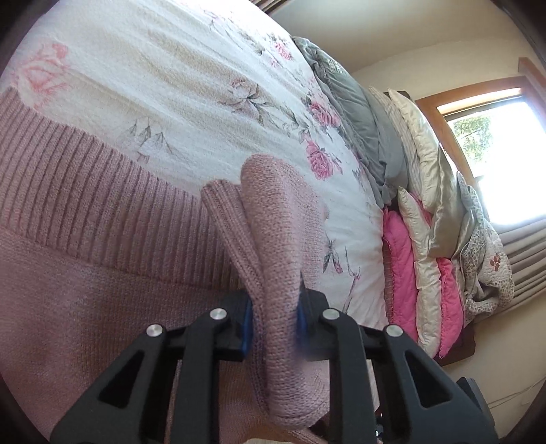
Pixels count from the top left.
Is the camera closer to pixel x=282, y=144 than to pixel x=151, y=306? -> Nope.
Guess how far pixel x=394, y=337 is from the lens. Use inches. Answer in a sentence. -> The distance between the camera and pixel x=394, y=337 comes out to 2.4 inches.
Between pixel x=347, y=303 and pixel x=307, y=105, which is further from where the shot was taken? Answer in a sentence. -> Of pixel x=307, y=105 and pixel x=347, y=303, the one farther from the camera is pixel x=307, y=105.
how far away is pixel x=339, y=171 from the camera in this shot
Use inches. Answer in a sentence. -> From the viewpoint of this photo, pixel x=339, y=171 is 16.0 inches away.
How far is pixel x=346, y=266 from me, looking through this camera, in inches? Tell me briefly. -> Along the camera's viewing axis, pixel x=346, y=266 is 14.3 inches out.
